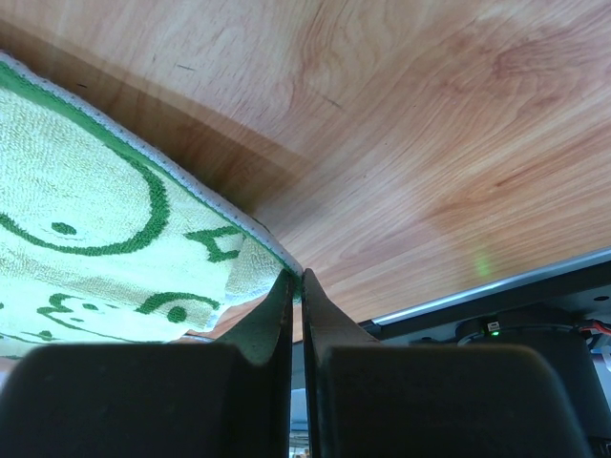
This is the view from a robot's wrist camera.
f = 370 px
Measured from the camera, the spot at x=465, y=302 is 0.217 m away.
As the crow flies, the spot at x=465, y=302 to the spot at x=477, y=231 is 0.079 m.
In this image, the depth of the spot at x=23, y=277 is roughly 0.226 m.
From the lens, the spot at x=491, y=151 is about 0.116 m away.
